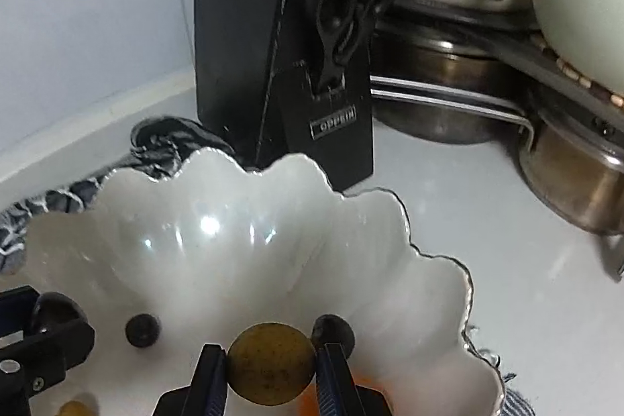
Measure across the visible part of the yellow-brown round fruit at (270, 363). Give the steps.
Actual size ≈ 2.5 cm
Endpoints: (270, 323), (270, 405)
Size in the image = 405 - 323 = 82 px
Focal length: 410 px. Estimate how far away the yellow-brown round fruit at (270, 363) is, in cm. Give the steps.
Distance = focal length * actual size / size in the image = 410 * 2.5 / 82 = 12.5 cm
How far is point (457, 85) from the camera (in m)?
0.312
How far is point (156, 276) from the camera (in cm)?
26.6
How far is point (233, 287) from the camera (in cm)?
26.5
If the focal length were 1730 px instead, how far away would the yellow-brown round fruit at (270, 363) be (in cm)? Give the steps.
Distance = focal length * actual size / size in the image = 1730 * 2.5 / 82 = 52.7 cm
